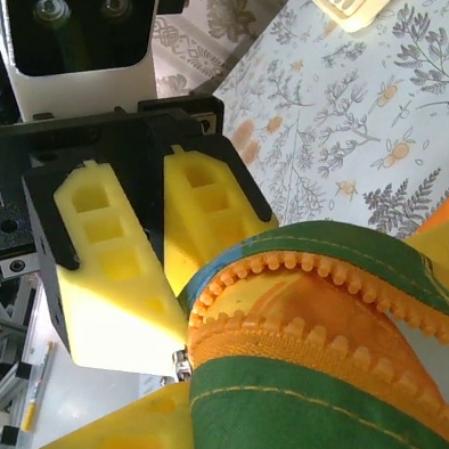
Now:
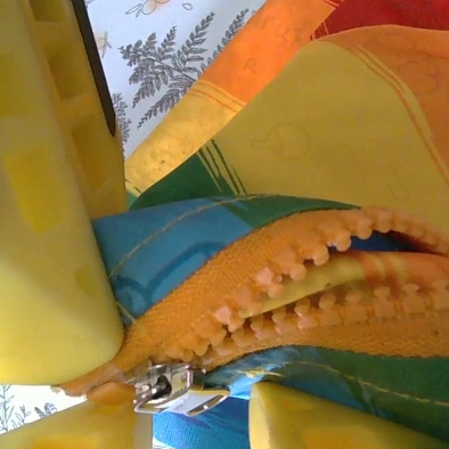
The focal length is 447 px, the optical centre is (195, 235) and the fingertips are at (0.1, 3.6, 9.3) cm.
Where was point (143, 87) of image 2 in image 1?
[378, 228]
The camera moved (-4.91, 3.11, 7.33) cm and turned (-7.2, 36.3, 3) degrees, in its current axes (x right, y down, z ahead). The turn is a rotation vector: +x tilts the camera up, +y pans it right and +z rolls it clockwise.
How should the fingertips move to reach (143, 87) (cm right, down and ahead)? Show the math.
In image 1: (378, 228)
Lens distortion: small
With the camera's turn undone = (378, 228) rotated by (7.2, -36.3, -3) degrees = (81, 169)
Disparity in y = 169 − 87 = 82 px
Pixels from centre = 169 − 235 = -66 px
Depth = (focal length × move down − pixels from centre × move ahead) / disparity = (447 × 3.11 − (-66) × 7.33) / 82 = (1390.17 − (-483.78)) / 82 = 1873.95 / 82 = 22.9 cm
Right of the camera = (x − centre x) × depth / focal length = (143 − 195) × 22.9 / 447 = -2.7 cm
Down from the camera = (y − centre y) × depth / focal length = (87 − 235) × 22.9 / 447 = -7.6 cm
From the fingertips = (right, down, depth) − fingertips = (-2.7, -7.6, 22.9) − (0.1, 3.6, 9.3) = (-2.8, -11.2, 13.6) cm
Would closing now pinch that exact spot? no
